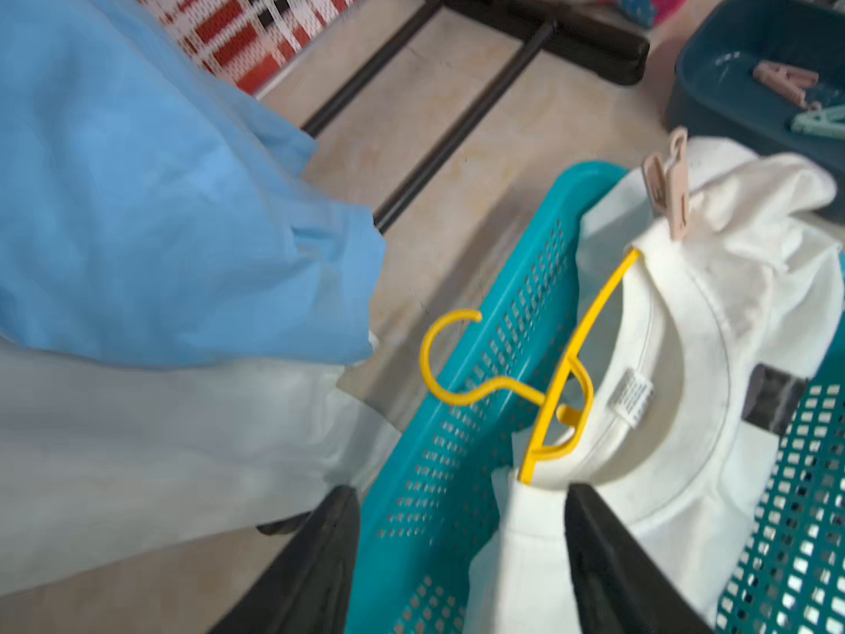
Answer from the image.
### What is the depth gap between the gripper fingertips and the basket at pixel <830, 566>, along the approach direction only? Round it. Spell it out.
seven centimetres

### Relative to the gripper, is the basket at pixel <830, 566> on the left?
no

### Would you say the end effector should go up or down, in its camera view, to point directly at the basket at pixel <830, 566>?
down

